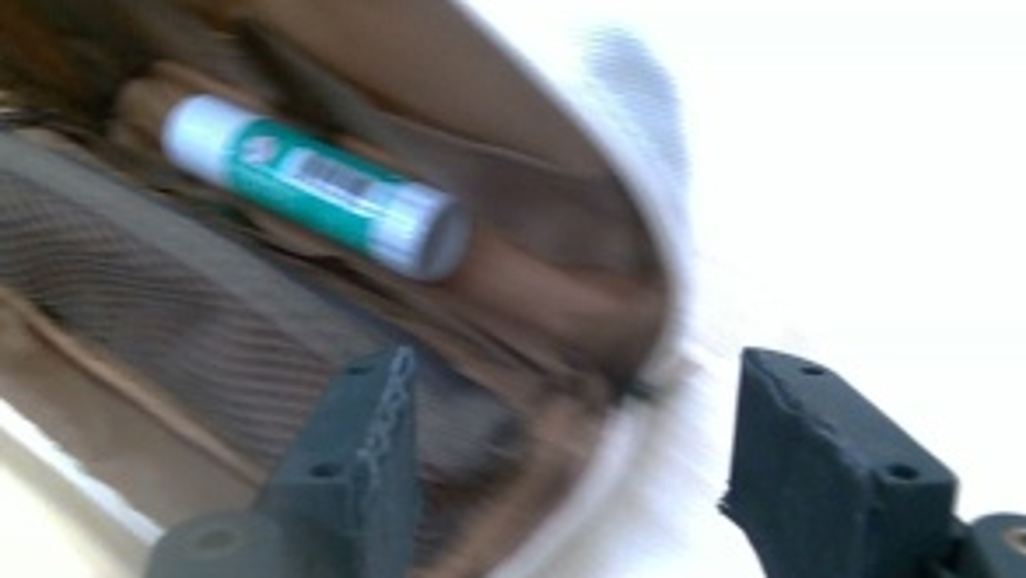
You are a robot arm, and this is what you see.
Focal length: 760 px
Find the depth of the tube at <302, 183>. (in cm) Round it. Approximately 21 cm
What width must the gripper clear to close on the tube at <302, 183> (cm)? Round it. Approximately 2 cm
